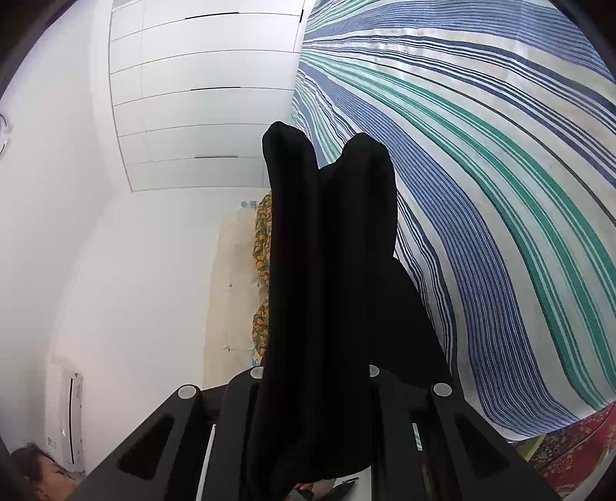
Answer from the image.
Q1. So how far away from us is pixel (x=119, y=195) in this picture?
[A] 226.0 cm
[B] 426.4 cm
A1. [A]

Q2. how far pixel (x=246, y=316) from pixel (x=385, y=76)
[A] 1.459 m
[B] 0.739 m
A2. [A]

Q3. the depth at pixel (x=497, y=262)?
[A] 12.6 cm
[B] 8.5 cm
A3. [A]

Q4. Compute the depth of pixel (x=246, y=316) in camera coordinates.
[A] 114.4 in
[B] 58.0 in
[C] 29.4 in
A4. [B]

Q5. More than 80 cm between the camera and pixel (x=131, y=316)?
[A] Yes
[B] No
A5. [A]

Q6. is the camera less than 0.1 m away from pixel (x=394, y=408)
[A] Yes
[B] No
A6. [A]

